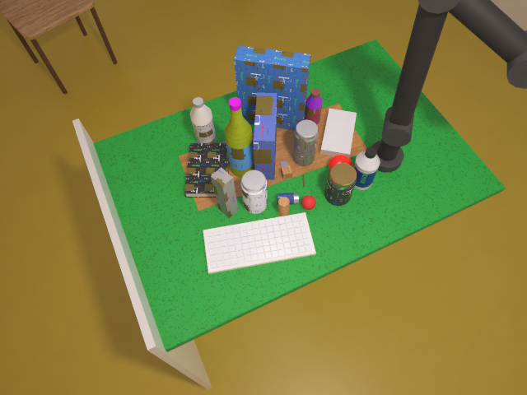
- From this vantage point, how far off is the bottle located at [366, 168]?
- 1.19 m
- The surface at [68, 116] is it farther from camera than the ball located at [309, 202]?
- yes
- In this picture, how far from the camera is the keyboard located at [258, 243]?
- 1.20 m
- Which is nearest the camera out of the surface at [508, 271] and the jar located at [305, 142]?
- the jar located at [305, 142]
- What's the distance from my viewpoint to the surface at [344, 136]?
- 1.36 m
- How far from the camera would you say the surface at [25, 16] is?
- 2.40 m
- Checking: how far is the keyboard located at [258, 243] from the bottle located at [366, 168]?
- 0.37 m
